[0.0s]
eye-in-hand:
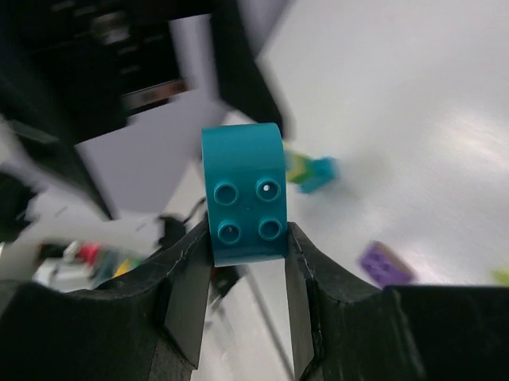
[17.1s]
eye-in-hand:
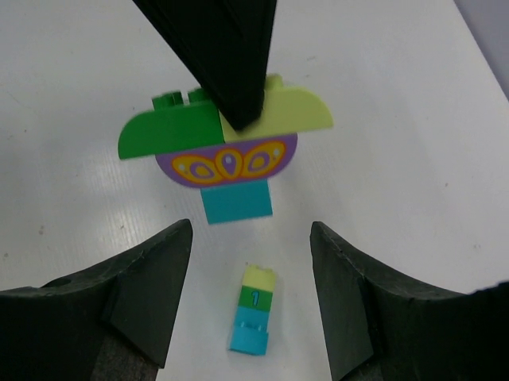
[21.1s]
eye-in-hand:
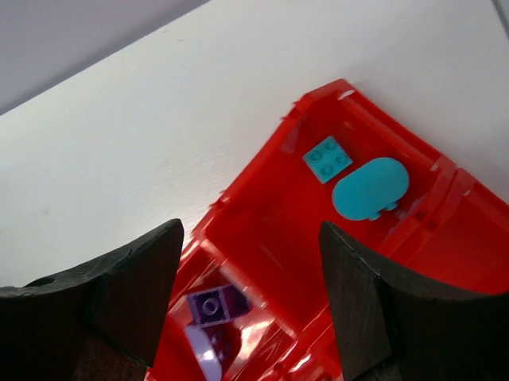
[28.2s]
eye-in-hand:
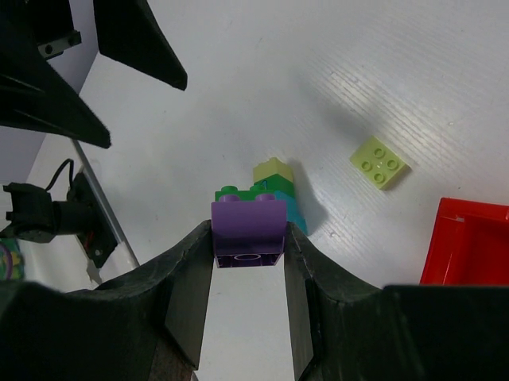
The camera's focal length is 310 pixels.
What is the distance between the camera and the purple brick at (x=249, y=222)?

Approximately 13.3 cm.

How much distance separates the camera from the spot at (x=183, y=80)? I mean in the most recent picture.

Approximately 22.9 cm.

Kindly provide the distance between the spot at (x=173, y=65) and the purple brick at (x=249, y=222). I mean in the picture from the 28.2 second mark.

Approximately 14.8 cm.

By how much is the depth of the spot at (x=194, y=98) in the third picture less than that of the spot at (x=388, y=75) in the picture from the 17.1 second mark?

7.7 cm.

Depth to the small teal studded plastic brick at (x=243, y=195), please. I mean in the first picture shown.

Approximately 12.4 cm.

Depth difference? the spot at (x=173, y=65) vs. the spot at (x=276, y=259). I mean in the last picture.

Approximately 7.3 cm.

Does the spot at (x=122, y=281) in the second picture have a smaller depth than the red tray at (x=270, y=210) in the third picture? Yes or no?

Yes.

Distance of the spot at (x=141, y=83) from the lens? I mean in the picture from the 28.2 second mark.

Approximately 53.2 cm.

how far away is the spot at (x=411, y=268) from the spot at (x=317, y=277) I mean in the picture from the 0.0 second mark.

Approximately 30.0 cm.

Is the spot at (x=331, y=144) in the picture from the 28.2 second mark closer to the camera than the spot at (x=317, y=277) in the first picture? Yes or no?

No.

